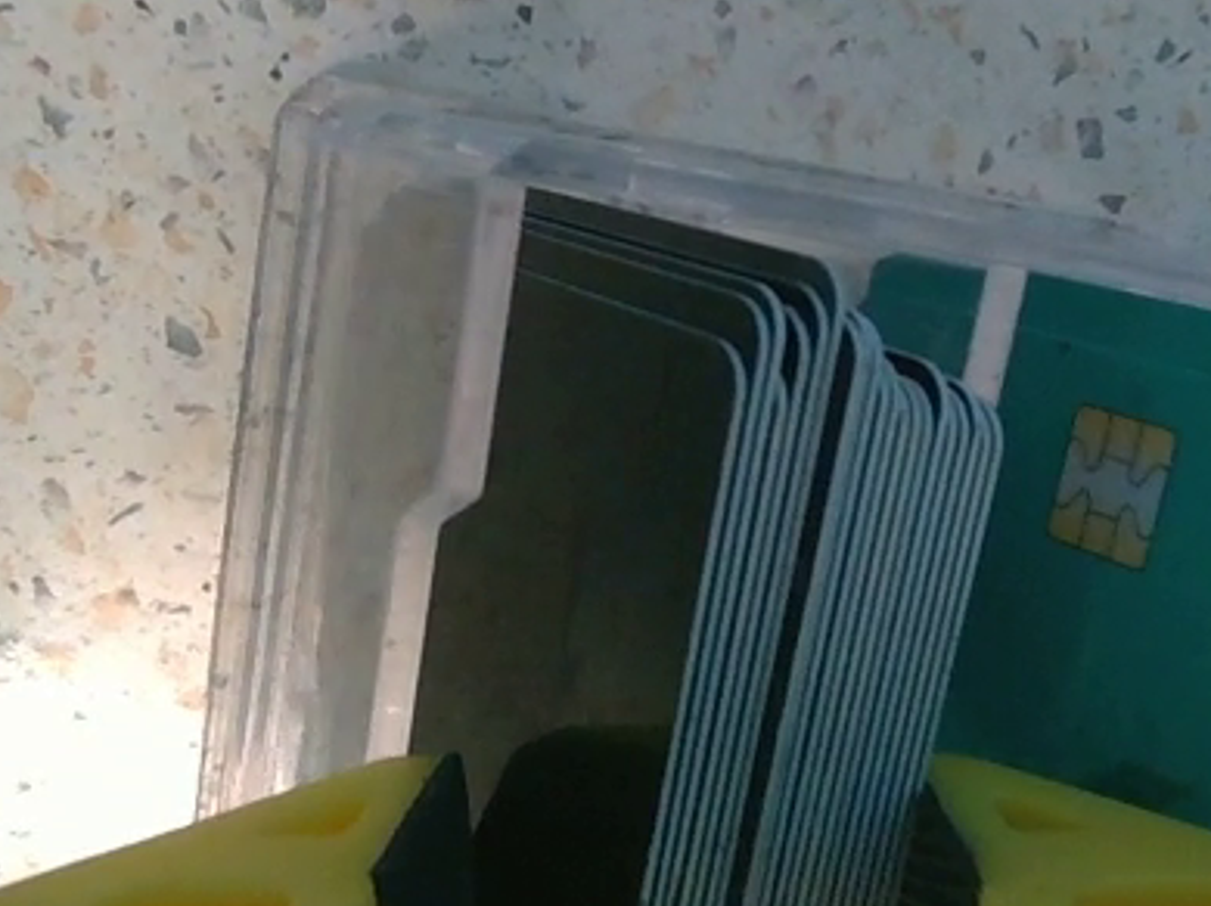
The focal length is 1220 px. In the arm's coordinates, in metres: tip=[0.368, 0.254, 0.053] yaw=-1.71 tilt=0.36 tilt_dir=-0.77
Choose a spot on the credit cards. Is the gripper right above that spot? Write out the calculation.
Credit cards: pixel (821, 538)
Going straight down, the gripper lands at: (671, 814)
Offset right in the picture ≈ 0.005 m
Offset up in the picture ≈ 0.027 m
Picture right, in the arm's axes = (cos(yaw), sin(yaw)) = (cos(-1.71), sin(-1.71)) = (-0.139, -0.990)
Picture up, in the arm's axes = (-sin(yaw), cos(yaw)) = (0.990, -0.139)
Move = offset right · picture right + offset up · picture up = 0.005 · (-0.139, -0.990) + 0.027 · (0.990, -0.139) = (0.026, -0.009) m
New position = tip + move = (0.368, 0.254) + (0.026, -0.009) = (0.394, 0.245) m
Length of the move = √(0.026² + (-0.009)²) = 0.028 m
Lined up (within 0.02 m)? 0.028 ≥ 0.02, so no
